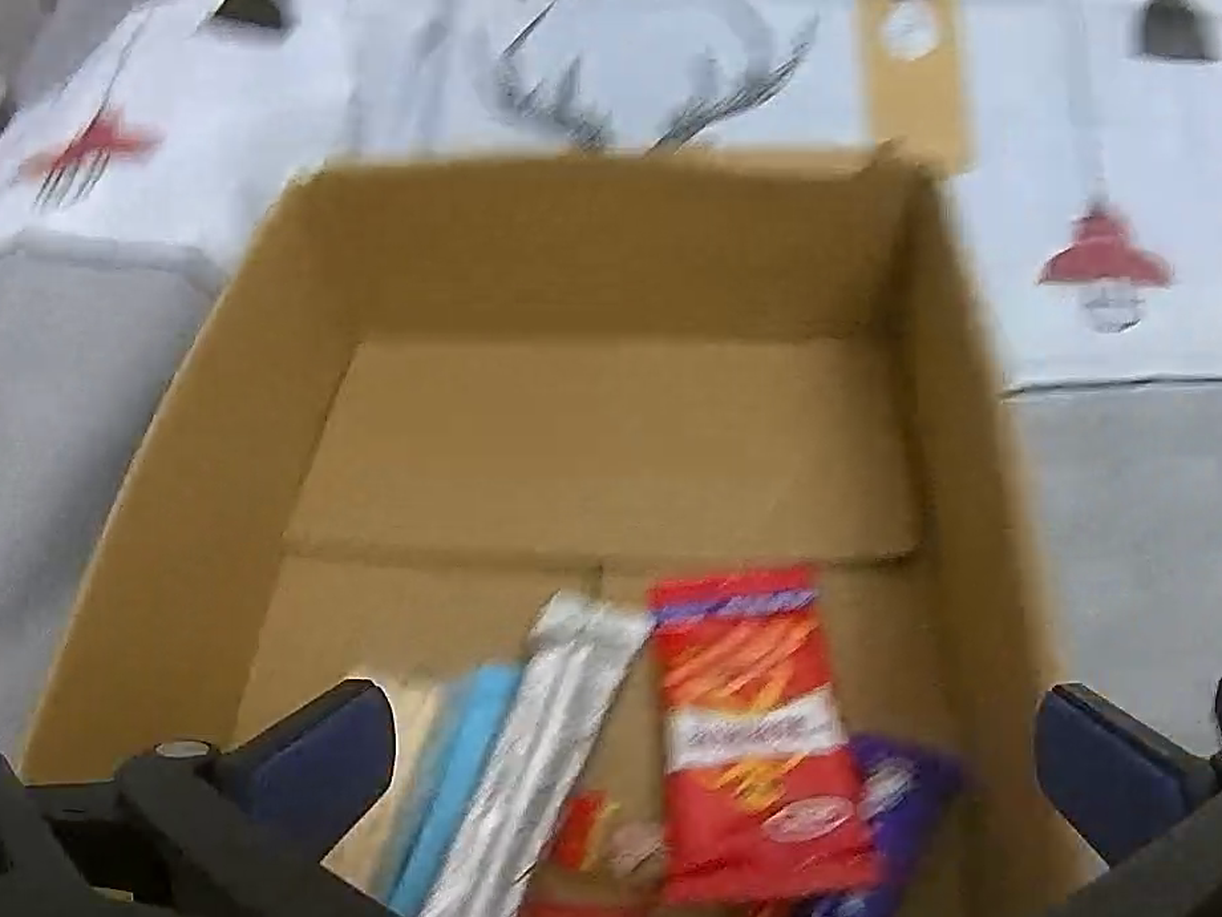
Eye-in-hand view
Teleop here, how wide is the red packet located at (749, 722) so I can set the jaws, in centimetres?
around 5.7 cm

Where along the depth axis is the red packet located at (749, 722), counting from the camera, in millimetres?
around 307 mm

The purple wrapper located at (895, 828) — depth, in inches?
around 11.0 in

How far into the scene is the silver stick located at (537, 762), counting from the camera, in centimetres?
around 30.3 cm

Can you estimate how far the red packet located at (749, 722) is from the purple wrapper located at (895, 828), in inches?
around 2.3 in

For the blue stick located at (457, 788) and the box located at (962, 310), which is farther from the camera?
the box

